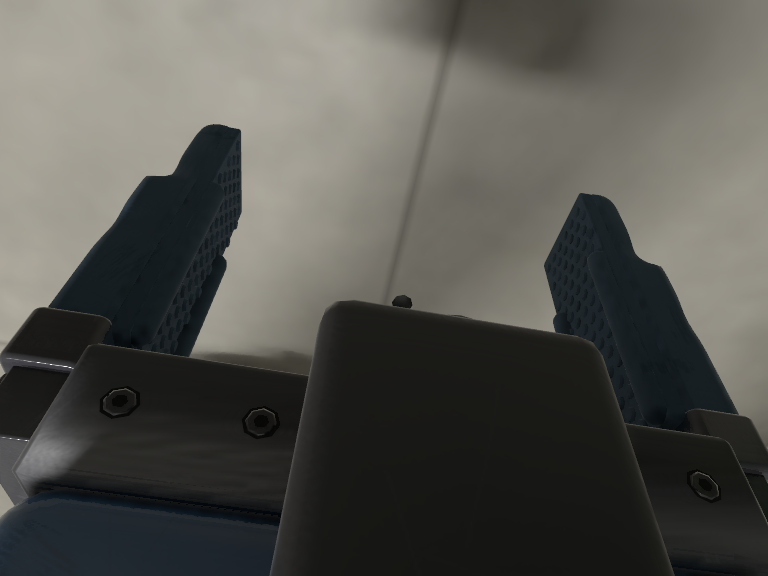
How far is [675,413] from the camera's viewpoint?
0.096 m

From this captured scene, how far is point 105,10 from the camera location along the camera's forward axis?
0.910 ft

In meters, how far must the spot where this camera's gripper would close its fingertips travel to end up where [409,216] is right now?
0.200

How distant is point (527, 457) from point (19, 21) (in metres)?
0.352

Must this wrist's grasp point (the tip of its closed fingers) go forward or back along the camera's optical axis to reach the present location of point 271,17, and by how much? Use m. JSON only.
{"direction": "forward", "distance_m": 0.119}

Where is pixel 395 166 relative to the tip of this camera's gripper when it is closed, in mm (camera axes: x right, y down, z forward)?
(1, -50, 174)

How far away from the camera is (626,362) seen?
107 millimetres

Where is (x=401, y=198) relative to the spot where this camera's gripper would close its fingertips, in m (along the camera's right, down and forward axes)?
(0.005, -0.033, 0.189)

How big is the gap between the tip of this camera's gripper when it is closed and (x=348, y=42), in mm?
166

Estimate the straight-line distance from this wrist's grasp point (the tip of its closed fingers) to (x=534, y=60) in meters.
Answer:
0.175

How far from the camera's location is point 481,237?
36.3cm

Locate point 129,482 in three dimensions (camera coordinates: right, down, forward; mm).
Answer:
(-29, 22, 60)

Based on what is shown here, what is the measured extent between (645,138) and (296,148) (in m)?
0.206

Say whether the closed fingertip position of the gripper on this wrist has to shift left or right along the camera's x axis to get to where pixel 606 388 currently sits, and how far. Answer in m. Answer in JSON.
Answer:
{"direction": "right", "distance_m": 0.016}

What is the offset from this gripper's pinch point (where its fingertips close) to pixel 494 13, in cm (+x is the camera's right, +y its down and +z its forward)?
(5.0, -11.4, 11.2)

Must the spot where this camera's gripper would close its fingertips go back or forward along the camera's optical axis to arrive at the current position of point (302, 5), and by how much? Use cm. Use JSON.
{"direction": "forward", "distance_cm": 11.5}

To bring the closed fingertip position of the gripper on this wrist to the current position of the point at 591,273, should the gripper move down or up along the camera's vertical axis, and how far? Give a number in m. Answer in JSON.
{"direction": "down", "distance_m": 0.022}

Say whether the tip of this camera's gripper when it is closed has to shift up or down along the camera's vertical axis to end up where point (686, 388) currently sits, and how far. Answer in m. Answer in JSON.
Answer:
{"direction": "down", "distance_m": 0.044}

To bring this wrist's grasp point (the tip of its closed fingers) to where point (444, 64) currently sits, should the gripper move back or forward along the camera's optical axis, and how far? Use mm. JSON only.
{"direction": "forward", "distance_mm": 131}

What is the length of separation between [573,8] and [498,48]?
4.0 cm
